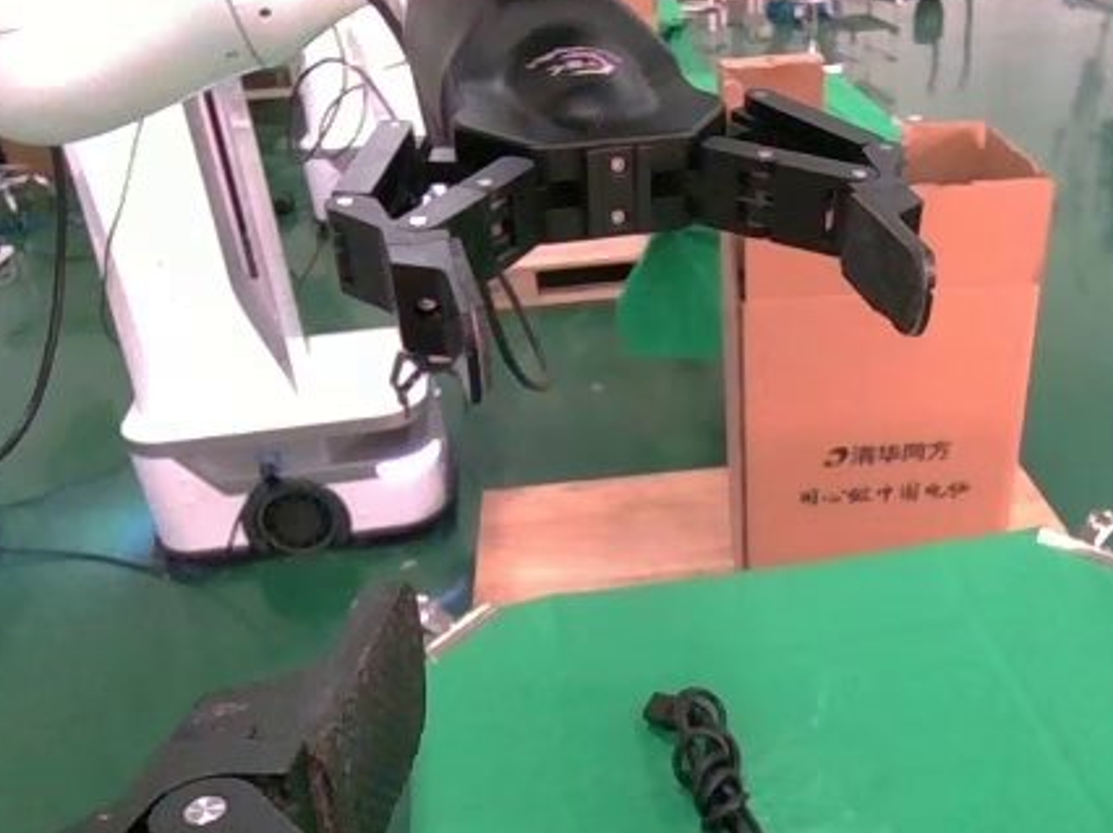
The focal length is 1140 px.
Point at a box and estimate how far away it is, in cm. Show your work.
Location: (879, 413)
Endpoints: (727, 349), (1033, 336)
Size in pixels = sqrt((1033 - 727)**2 + (349 - 336)**2) = 306 px
Actual size ~ 40.0 cm
Depth = focal length * actual size / size in pixels = 1140 * 40.0 / 306 = 149.0 cm
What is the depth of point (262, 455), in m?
2.09
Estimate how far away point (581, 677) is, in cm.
85.6
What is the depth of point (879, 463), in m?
1.59
